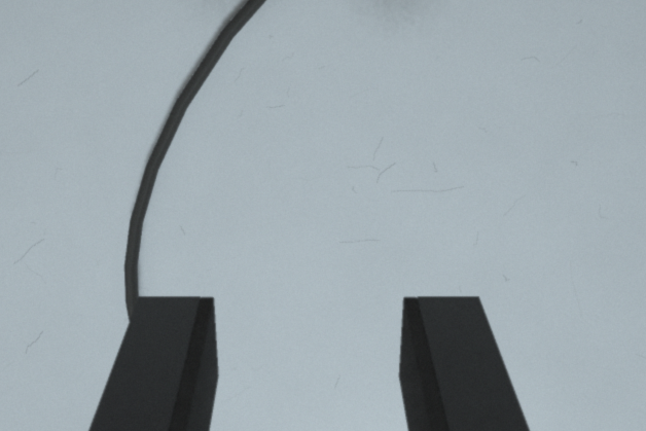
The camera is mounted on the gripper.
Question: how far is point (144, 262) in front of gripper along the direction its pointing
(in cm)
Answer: About 9.2 centimetres.

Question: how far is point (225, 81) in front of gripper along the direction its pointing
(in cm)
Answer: About 10.8 centimetres.

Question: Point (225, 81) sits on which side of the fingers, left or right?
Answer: Left.

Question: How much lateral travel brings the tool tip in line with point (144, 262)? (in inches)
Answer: 2.0 inches left.

